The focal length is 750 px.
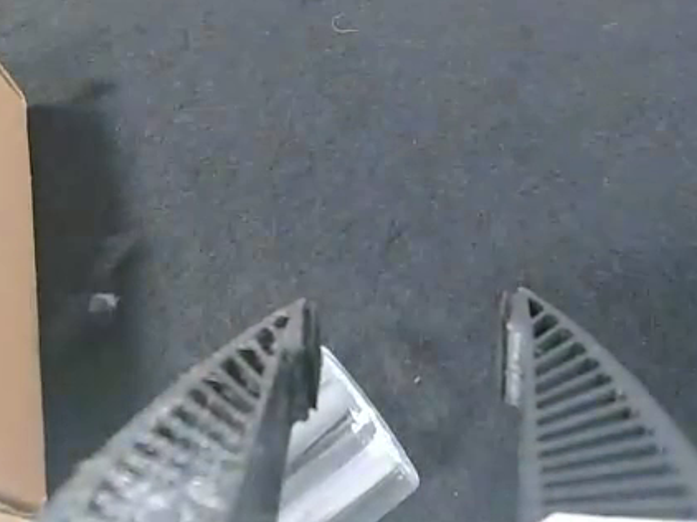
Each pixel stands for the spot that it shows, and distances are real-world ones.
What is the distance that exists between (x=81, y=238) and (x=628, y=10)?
194 millimetres

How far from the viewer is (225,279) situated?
0.227 metres

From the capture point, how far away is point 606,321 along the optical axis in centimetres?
20.4

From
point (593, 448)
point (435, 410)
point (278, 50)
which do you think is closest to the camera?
point (593, 448)

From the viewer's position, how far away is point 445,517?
0.191 metres

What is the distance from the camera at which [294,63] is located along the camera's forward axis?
0.846ft

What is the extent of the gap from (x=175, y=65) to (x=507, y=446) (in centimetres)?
17.1

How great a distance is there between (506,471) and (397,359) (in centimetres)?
4.0

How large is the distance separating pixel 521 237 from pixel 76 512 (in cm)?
15.6

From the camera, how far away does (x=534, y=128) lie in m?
0.232

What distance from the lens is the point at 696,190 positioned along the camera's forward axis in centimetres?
21.4

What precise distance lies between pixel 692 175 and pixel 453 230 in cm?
7.2

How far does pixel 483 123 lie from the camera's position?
0.773 ft

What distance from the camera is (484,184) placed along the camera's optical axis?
227 millimetres

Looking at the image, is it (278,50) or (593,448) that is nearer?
(593,448)

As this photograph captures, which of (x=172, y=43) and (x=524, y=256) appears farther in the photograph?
(x=172, y=43)

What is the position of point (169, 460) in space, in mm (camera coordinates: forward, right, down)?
(97, -22, 25)

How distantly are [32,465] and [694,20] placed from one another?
24.0cm

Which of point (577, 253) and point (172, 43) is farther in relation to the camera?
point (172, 43)

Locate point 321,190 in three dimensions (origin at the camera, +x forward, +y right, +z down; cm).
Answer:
(23.5, -0.9, -2.2)

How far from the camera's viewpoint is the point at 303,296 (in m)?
0.222

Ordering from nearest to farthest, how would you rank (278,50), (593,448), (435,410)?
(593,448) < (435,410) < (278,50)

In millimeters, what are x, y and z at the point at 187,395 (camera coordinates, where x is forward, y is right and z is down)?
(108, -23, 19)
